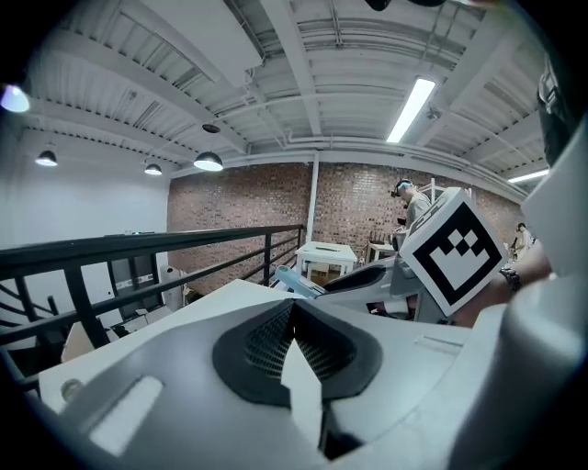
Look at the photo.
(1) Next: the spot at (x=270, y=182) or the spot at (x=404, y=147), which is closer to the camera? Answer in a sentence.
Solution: Between the spot at (x=270, y=182) and the spot at (x=404, y=147), the one closer to the camera is the spot at (x=404, y=147).
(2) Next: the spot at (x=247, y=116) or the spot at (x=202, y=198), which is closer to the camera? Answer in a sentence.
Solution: Between the spot at (x=247, y=116) and the spot at (x=202, y=198), the one closer to the camera is the spot at (x=247, y=116).
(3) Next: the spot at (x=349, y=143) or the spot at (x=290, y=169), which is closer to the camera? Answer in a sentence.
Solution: Between the spot at (x=349, y=143) and the spot at (x=290, y=169), the one closer to the camera is the spot at (x=349, y=143).
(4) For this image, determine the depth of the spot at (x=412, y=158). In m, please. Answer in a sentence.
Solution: Along the camera's viewing axis, the spot at (x=412, y=158) is 2.20 m out.
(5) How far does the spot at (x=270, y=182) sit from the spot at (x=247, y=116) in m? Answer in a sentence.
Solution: A straight line from the spot at (x=247, y=116) to the spot at (x=270, y=182) would be 1.52 m long.
